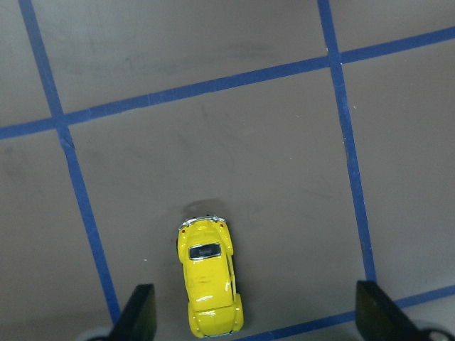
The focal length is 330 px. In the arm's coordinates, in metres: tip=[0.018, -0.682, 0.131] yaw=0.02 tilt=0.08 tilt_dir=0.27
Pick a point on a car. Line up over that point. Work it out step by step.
Car: pixel (204, 243)
Where the gripper would land: (231, 220)
Offset right in the image ~ -0.024 m
Offset up in the image ~ -0.011 m
Image right, in the arm's axes = (cos(yaw), sin(yaw)) = (cos(0.02), sin(0.02)) = (1.000, 0.020)
Image up, in the arm's axes = (-sin(yaw), cos(yaw)) = (-0.020, 1.000)
Move = offset right * image right + offset up * image up = -0.024 * (1.000, 0.020) + (-0.011) * (-0.020, 1.000) = (-0.024, -0.011) m
New position = tip + move = (0.018, -0.682) + (-0.024, -0.011) = (-0.006, -0.693) m
Distance to move = sqrt((-0.024)**2 + (-0.011)**2) = 0.026 m
Lined up before moving (within 0.02 m)? 0.026 >= 0.02, so no
